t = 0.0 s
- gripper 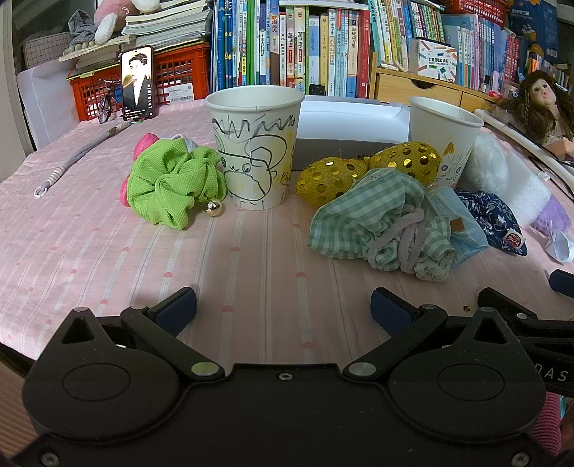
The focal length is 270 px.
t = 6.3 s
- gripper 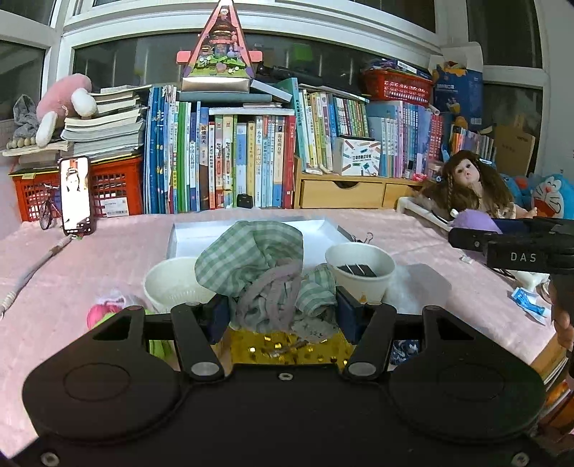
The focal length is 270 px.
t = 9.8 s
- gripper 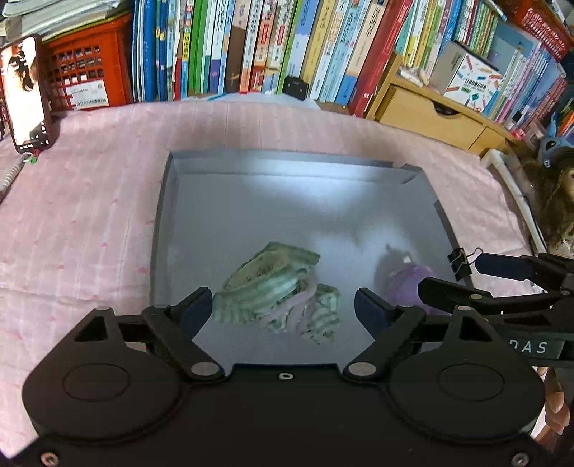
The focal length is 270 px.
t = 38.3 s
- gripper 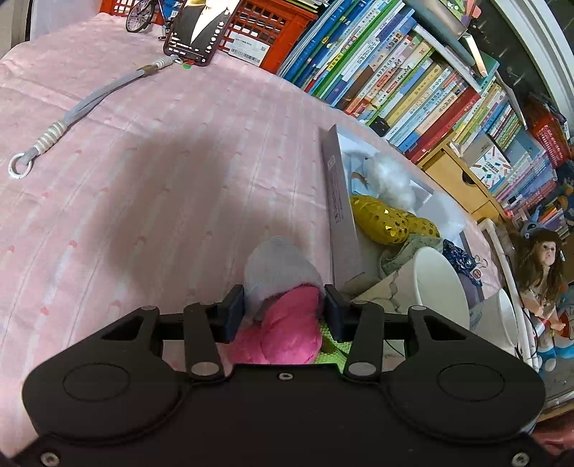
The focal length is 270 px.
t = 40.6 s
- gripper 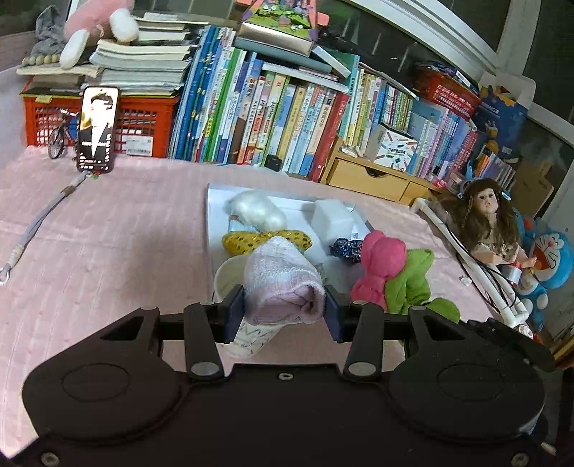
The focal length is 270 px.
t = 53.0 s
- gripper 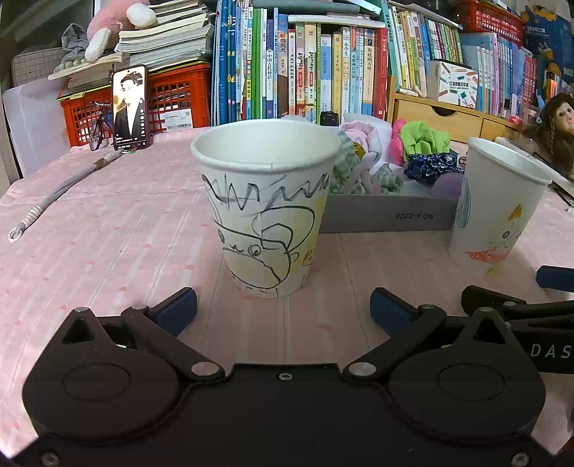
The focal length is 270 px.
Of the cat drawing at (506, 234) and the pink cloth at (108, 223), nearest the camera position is the cat drawing.
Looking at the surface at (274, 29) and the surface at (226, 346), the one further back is the surface at (274, 29).
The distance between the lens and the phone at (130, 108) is 40.3 cm.
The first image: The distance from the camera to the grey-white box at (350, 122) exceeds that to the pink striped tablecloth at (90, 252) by 22.8 cm.
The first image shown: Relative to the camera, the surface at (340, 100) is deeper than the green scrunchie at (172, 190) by 25.2 cm.
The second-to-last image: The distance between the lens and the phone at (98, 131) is 38.2 cm.
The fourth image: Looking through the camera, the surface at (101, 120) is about 19.1 cm away.
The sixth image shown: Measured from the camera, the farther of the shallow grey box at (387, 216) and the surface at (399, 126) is the surface at (399, 126).
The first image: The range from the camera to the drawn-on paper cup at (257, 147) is 18.1 cm.
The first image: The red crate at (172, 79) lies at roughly 49.4 cm from the camera.
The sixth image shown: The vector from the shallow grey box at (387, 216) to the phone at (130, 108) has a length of 47.0 cm.
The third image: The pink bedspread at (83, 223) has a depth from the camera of 20.8 cm.
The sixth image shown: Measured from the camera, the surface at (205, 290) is 16.2 cm away.
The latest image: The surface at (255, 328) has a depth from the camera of 14.0 cm.
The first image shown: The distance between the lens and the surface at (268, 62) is 52.9 cm.
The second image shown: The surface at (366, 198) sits 70.1 cm from the camera.
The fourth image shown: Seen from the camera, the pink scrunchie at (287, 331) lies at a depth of 11.5 cm.
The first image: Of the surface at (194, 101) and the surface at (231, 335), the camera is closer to the surface at (231, 335).
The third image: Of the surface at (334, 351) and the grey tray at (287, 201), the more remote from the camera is the grey tray at (287, 201).
